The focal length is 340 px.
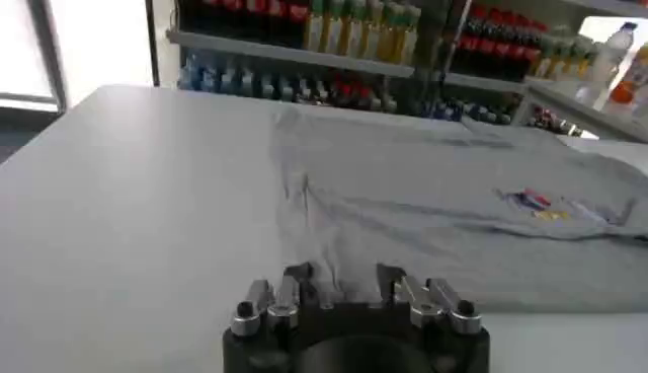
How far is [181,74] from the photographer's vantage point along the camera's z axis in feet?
4.053

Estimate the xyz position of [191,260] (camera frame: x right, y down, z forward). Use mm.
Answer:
(-95, 50, 237)

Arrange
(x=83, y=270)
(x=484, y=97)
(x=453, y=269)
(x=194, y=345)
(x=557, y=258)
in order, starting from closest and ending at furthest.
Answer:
1. (x=194, y=345)
2. (x=83, y=270)
3. (x=453, y=269)
4. (x=557, y=258)
5. (x=484, y=97)

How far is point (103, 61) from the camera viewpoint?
1665mm

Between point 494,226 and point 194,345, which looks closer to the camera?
point 194,345

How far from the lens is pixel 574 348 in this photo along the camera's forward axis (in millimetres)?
231

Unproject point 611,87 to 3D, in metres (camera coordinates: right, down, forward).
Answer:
(0.980, -0.354, 1.136)

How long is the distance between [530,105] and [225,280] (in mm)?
1387

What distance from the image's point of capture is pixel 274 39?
3.894 feet

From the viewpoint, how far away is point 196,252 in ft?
0.800

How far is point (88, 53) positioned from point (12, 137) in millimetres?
588

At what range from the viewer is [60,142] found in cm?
33.4

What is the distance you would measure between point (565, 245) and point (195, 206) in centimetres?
36.0

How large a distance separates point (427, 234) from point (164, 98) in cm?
39.6

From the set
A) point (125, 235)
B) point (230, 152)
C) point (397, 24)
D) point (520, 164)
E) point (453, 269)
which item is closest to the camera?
point (125, 235)

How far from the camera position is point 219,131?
1.357 ft

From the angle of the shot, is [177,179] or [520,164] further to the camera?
[520,164]

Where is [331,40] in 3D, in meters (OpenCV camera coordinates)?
(0.023, -0.544, 1.202)

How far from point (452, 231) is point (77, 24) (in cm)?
197.3

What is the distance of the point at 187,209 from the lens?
0.928 ft

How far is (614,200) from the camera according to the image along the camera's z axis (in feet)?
1.464

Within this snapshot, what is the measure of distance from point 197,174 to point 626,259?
0.434 meters

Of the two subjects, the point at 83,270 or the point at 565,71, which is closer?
the point at 83,270
